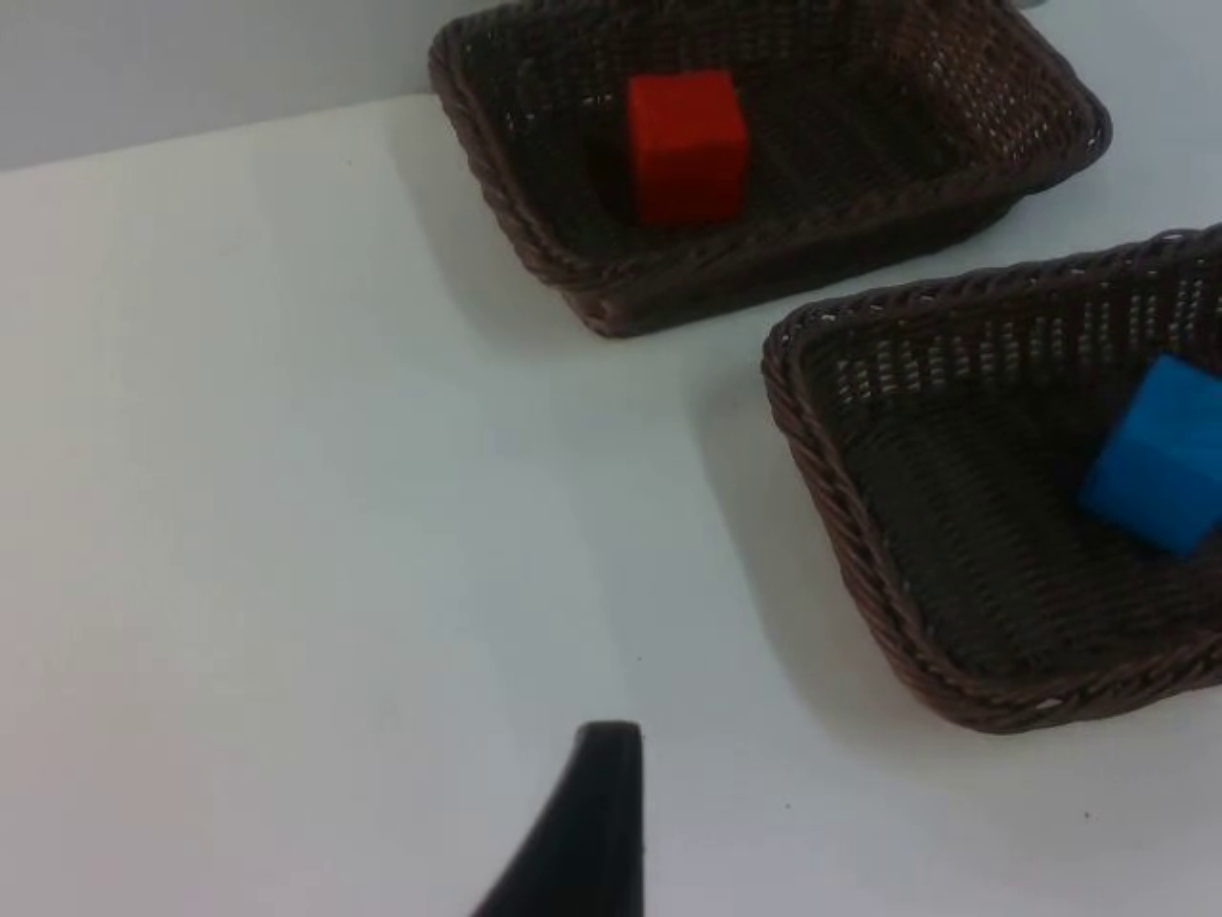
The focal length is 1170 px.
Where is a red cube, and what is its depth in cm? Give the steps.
Location: (686, 144)
Edge pixels: (683, 74), (694, 222)
Span in the image = sqrt((694 - 683)^2 + (222 - 74)^2) = 148 px
Physical span: about 6.8 cm
Depth = focal length * physical span / span in the image = 1170 * 6.8 / 148 = 53.8 cm
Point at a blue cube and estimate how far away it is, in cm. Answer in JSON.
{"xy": [1159, 457], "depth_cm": 45.4}
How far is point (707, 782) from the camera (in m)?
0.437
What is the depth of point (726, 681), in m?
0.460
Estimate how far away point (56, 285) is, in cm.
56.1
